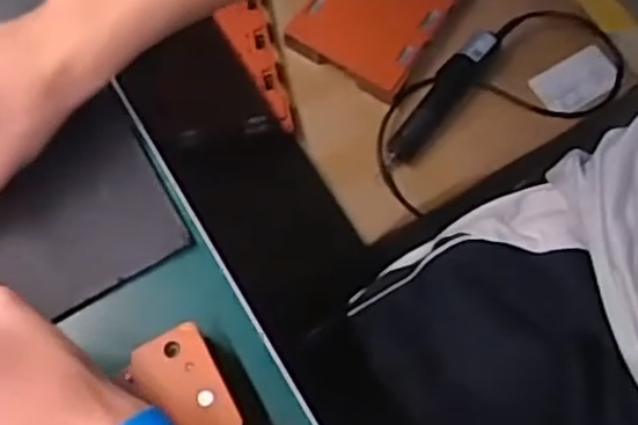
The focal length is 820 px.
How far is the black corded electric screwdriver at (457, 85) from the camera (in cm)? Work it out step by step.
Opposite edges: (379, 174), (608, 35)
Actual span parallel to the image plane ≈ 33.7 cm
Span in the image = √((608 − 379)² + (174 − 35)²) = 268 px
Distance from the camera = focal length × actual span / span in the image = 820 × 33.7 / 268 = 103.1 cm
